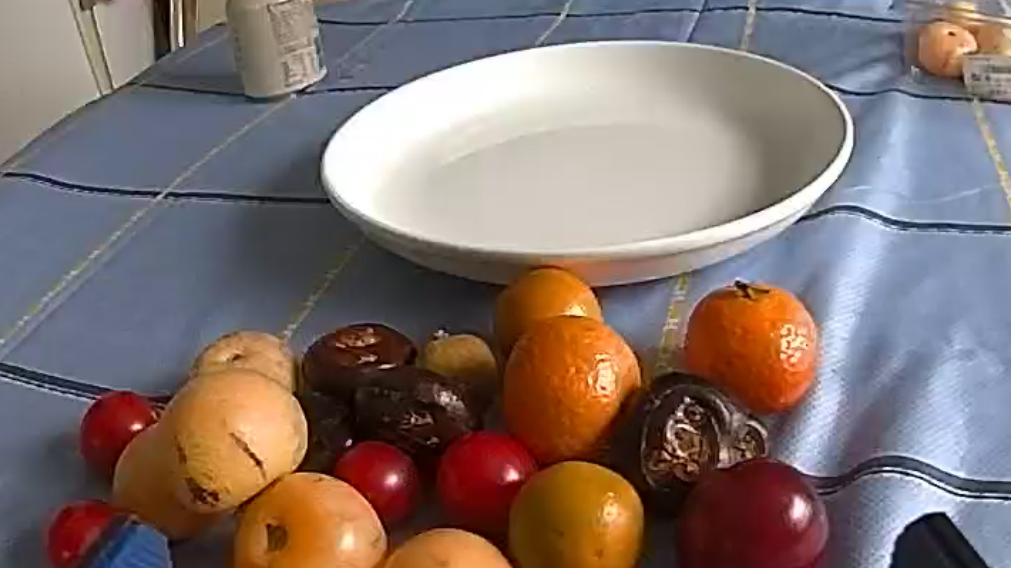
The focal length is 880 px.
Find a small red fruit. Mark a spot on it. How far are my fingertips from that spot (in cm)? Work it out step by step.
Where the fingertips would meet: pixel (534, 521), depth: about 12.9 cm
Small red fruit: pixel (386, 476), depth: about 25.5 cm
Forward = object depth - fingertip depth = 25.5 - 12.9 = 12.6 cm
Right of the fingertips: about -4.3 cm
Down from the fingertips: about 2.2 cm
Straight-line distance = sqrt(forward^2 + right^2 + down^2) = sqrt(12.6^2 + (-4.3)^2 + 2.2^2) = 13.5 cm
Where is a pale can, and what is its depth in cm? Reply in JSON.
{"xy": [268, 7], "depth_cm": 57.3}
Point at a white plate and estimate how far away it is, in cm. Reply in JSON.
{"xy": [608, 161], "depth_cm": 45.0}
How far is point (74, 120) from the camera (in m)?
0.611
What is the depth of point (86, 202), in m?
0.493
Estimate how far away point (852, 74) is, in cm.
52.9
